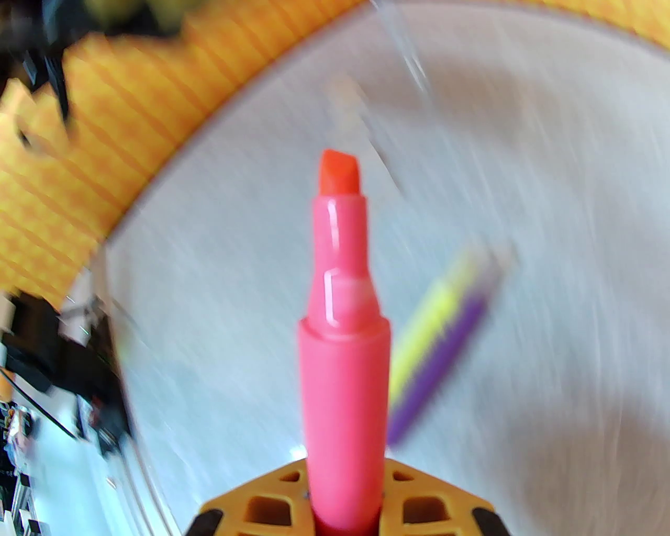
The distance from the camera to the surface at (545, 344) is 0.160 m.
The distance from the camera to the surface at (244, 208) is 0.330 m.
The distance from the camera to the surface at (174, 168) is 0.475 m.
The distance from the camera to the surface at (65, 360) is 0.275 m.
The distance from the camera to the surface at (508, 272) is 0.186 m.
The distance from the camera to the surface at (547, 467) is 0.131 m.
